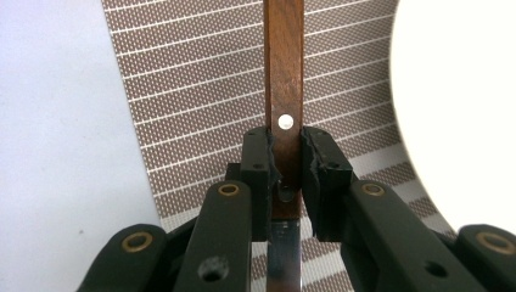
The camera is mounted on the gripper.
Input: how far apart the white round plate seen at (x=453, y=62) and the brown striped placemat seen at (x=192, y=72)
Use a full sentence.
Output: The direct distance between the white round plate seen at (x=453, y=62) and the brown striped placemat seen at (x=192, y=72) works out to 147 millimeters.
